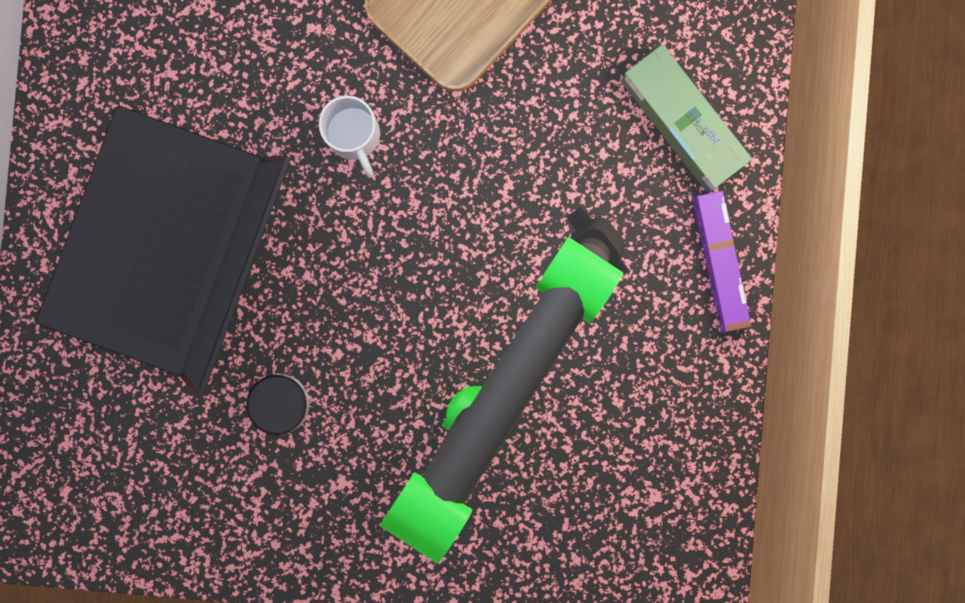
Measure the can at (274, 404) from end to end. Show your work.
True size ~ 8.6 cm
Opposite edges: (246, 404), (308, 404)
Apparent size = 308 - 246 = 62 px
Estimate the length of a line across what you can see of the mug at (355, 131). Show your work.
True size ~ 9.1 cm
Opposite edges: (323, 108), (375, 146)
Apparent size = sqrt((375 - 323)**2 + (146 - 108)**2) = 64 px
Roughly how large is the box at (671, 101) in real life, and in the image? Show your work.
True size ~ 20.0 cm
Opposite edges: (640, 61), (729, 175)
Apparent size = sqrt((729 - 640)**2 + (175 - 61)**2) = 145 px
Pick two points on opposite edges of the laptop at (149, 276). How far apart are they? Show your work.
True size ~ 32.9 cm
Opposite edges: (121, 354), (201, 136)
Apparent size = sqrt((201 - 121)**2 + (354 - 136)**2) = 232 px
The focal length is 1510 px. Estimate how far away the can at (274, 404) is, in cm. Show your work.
Depth = focal length * true size / apparent size = 1510 * 8.6 / 62 = 209.5 cm
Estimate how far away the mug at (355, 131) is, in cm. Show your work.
Depth = focal length * true size / apparent size = 1510 * 9.1 / 64 = 214.7 cm
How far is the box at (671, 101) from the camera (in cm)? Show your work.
Depth = focal length * true size / apparent size = 1510 * 20.0 / 145 = 208.3 cm
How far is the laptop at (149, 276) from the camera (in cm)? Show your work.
Depth = focal length * true size / apparent size = 1510 * 32.9 / 232 = 214.1 cm
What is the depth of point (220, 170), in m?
2.14
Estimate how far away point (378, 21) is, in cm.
215.5
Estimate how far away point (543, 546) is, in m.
2.14
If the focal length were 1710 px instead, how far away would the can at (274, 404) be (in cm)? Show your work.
Depth = focal length * true size / apparent size = 1710 * 8.6 / 62 = 237.2 cm
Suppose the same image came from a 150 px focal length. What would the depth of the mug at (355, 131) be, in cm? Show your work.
Depth = focal length * true size / apparent size = 150 * 9.1 / 64 = 21.3 cm
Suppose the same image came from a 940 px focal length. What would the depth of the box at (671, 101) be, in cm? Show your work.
Depth = focal length * true size / apparent size = 940 * 20.0 / 145 = 129.7 cm
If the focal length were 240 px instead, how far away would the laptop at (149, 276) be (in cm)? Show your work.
Depth = focal length * true size / apparent size = 240 * 32.9 / 232 = 34.0 cm
